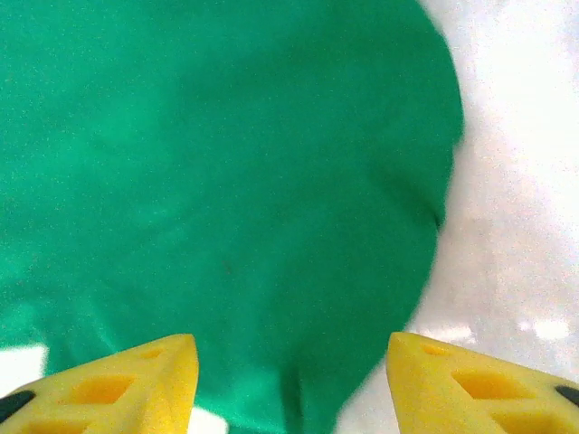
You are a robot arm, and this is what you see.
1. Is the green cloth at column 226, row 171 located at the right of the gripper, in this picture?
no
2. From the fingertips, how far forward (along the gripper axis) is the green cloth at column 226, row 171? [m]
About 0.072 meters.
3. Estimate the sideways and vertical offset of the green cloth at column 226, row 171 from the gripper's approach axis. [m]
Left 0.026 meters and up 0.025 meters.
